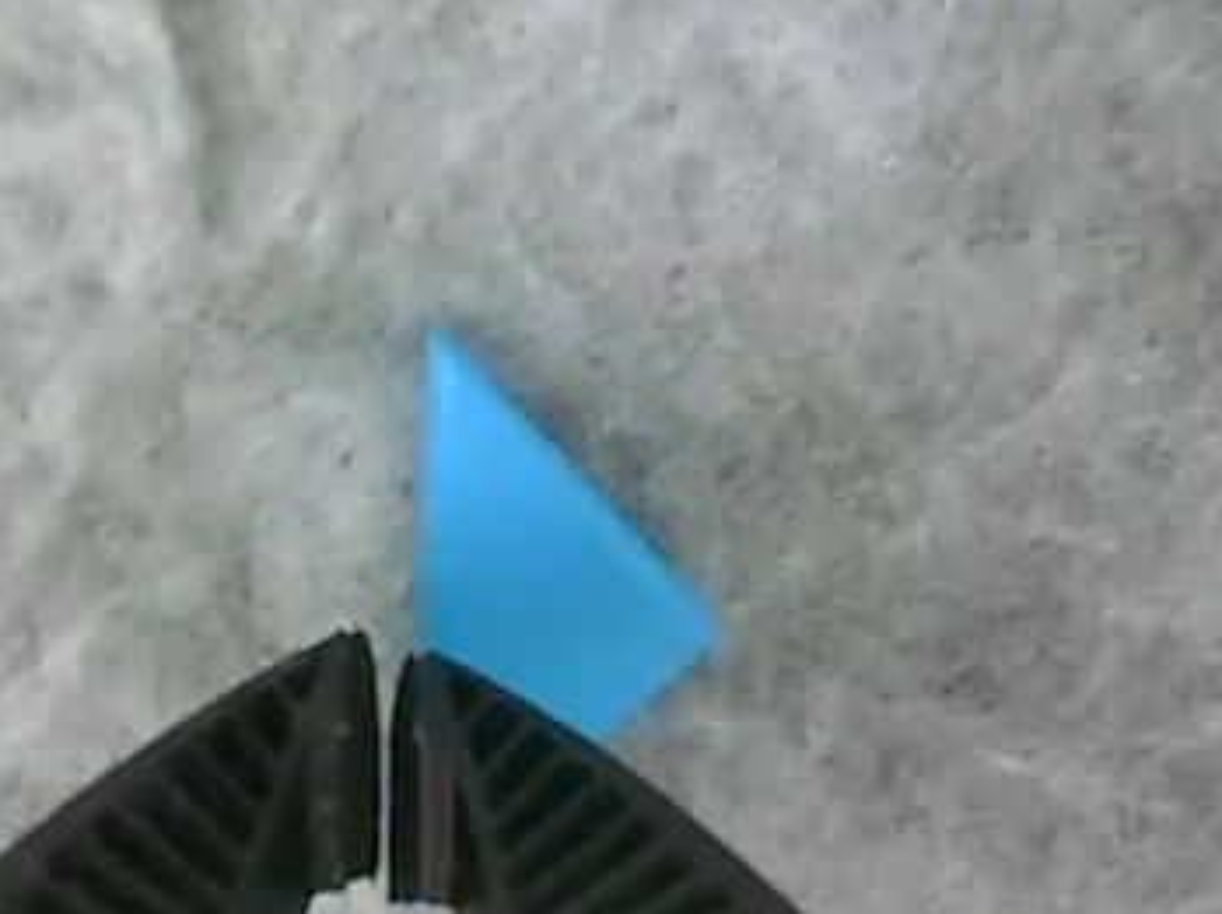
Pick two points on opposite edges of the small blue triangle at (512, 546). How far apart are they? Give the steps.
Real size ≈ 1.8 cm
Edge pixels: (422, 633), (582, 480)
Apparent size = sqrt((582 - 422)^2 + (633 - 480)^2) = 221 px
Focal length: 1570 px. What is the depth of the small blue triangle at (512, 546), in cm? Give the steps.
Depth = focal length * real size / apparent size = 1570 * 1.8 / 221 = 12.8 cm
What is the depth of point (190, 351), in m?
0.125
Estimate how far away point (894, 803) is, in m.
0.144
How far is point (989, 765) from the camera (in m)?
0.143
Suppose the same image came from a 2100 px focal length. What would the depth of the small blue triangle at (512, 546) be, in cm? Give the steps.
Depth = focal length * real size / apparent size = 2100 * 1.8 / 221 = 17.1 cm
